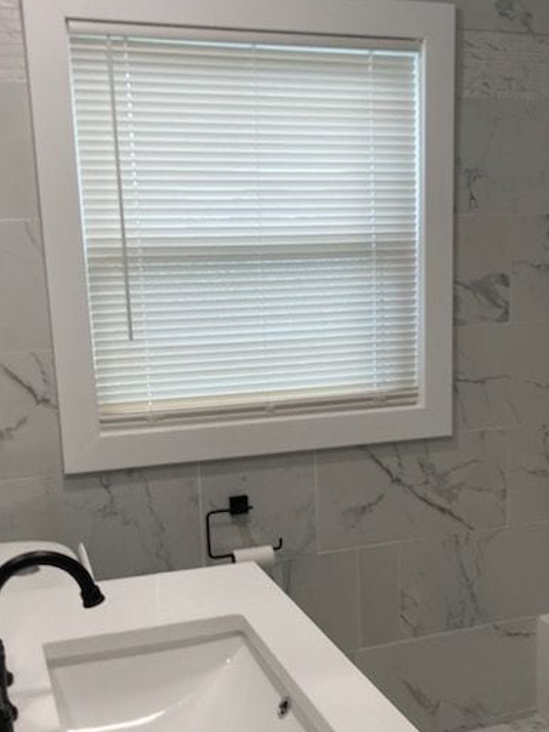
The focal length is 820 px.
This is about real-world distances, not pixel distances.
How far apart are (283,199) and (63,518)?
1.04 meters

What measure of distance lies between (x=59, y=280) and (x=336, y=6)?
1.02 metres

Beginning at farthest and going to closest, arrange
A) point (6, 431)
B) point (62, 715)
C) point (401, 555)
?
point (401, 555) → point (6, 431) → point (62, 715)

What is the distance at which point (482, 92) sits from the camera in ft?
7.86

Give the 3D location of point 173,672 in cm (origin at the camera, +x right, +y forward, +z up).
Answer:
(-19, 149, -57)

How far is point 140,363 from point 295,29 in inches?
37.6

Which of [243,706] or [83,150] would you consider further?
[83,150]

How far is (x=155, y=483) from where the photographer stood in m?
2.21

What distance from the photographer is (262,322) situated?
2288 mm

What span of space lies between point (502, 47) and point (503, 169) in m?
0.34

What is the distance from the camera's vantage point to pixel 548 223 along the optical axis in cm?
251

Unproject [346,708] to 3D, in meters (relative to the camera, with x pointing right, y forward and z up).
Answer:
(0.11, 1.17, -0.50)

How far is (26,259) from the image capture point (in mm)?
2050

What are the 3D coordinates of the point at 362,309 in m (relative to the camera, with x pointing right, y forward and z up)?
(0.25, 2.37, 0.16)

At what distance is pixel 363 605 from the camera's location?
2.43 m

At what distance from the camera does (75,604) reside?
1619 mm

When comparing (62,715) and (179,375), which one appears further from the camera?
(179,375)

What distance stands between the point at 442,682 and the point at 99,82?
2014 millimetres

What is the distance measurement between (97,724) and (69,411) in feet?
2.97

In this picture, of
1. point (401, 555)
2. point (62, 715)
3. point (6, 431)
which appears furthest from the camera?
point (401, 555)

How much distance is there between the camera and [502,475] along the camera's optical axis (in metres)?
2.54

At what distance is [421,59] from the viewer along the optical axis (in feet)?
7.61
